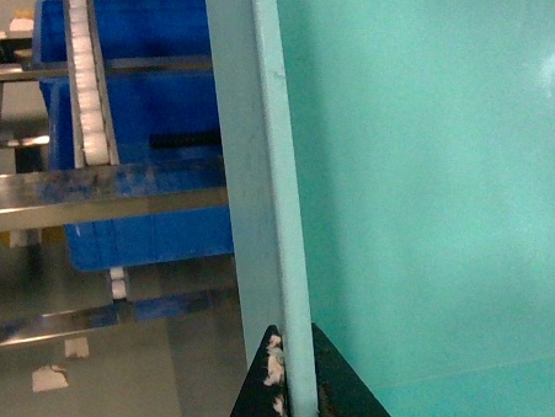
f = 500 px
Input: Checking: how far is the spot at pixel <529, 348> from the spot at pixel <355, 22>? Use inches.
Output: 5.6 inches
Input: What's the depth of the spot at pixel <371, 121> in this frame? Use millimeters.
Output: 190 millimeters
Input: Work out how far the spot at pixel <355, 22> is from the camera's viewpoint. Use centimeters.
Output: 19.2 centimeters
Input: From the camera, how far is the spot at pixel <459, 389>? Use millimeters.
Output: 183 millimeters
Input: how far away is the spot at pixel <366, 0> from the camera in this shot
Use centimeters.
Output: 19.4 centimeters
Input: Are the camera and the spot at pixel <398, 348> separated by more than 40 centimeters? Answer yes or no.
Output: no
